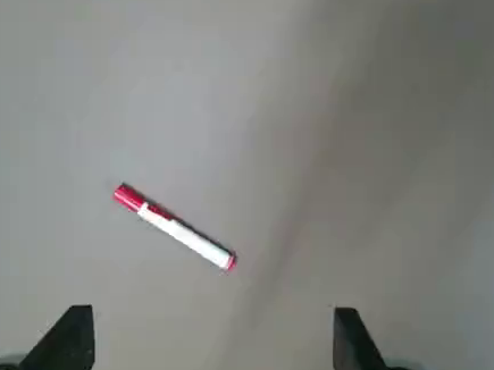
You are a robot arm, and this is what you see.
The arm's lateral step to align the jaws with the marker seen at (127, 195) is 10.6 centimeters left.
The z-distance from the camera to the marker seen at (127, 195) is 43.4 centimeters.
